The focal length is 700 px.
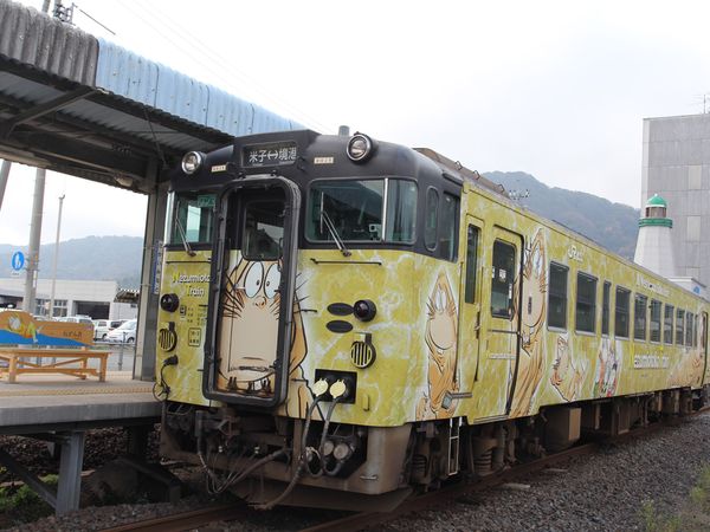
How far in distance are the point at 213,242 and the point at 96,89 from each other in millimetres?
2415

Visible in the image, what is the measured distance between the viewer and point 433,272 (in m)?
5.76

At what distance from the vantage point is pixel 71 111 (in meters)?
8.16

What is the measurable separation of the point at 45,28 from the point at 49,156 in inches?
96.3

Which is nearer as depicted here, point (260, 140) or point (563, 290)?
point (260, 140)

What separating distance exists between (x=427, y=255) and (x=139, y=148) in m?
5.41

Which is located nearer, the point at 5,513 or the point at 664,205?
the point at 5,513

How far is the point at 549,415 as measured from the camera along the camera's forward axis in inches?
366

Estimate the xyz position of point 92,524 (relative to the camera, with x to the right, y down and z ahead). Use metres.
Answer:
(-2.12, 2.10, 5.67)

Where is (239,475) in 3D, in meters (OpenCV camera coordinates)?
(-0.95, 1.72, 5.73)

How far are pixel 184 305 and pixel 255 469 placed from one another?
1.72 m

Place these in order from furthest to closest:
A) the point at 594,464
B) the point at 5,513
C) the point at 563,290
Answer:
the point at 594,464 → the point at 563,290 → the point at 5,513

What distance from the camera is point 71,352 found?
9.05 metres

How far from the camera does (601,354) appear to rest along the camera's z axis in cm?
1008

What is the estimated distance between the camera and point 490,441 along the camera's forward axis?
7.15 metres

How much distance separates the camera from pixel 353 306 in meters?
5.50

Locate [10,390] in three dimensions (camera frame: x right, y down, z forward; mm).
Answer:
(-3665, 1326, 7434)

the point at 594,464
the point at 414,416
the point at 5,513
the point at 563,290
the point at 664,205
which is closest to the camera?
the point at 414,416

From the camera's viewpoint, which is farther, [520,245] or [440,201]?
[520,245]

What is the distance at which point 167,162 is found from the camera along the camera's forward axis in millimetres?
10258

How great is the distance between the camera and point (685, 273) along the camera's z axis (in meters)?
49.5

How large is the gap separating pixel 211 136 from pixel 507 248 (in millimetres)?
4200

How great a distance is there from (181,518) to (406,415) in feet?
7.09
